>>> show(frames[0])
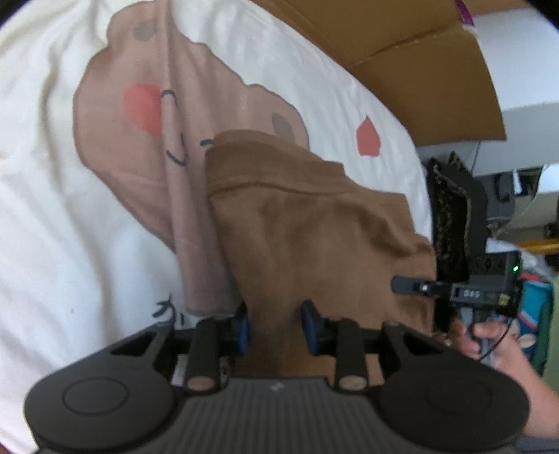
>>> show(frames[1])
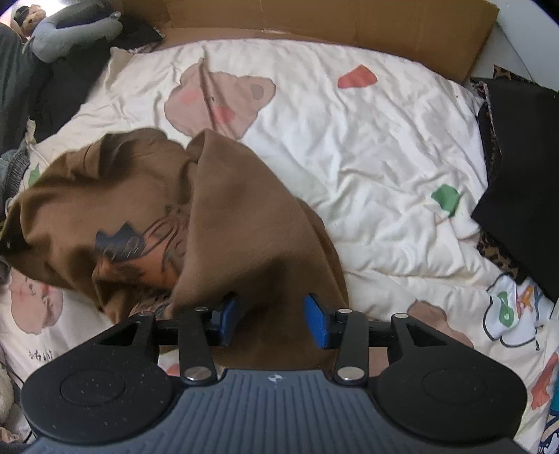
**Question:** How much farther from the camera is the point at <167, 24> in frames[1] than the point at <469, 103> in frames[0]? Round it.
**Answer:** 21 centimeters

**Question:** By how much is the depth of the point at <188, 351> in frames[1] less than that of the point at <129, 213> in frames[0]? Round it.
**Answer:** 4 centimeters

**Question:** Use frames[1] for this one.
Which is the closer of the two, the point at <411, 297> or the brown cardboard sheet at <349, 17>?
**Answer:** the point at <411, 297>

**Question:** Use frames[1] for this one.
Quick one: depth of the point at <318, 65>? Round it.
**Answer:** 37 centimeters

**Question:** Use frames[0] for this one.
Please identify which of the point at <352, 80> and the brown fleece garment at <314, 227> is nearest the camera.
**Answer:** the brown fleece garment at <314, 227>

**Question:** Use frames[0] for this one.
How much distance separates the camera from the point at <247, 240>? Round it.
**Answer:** 13 centimeters

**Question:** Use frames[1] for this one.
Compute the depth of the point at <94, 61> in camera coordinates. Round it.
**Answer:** 37 centimeters

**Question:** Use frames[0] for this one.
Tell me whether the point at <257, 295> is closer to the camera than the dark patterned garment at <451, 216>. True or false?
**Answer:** true

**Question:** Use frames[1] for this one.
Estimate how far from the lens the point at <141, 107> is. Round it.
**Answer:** 37 centimeters

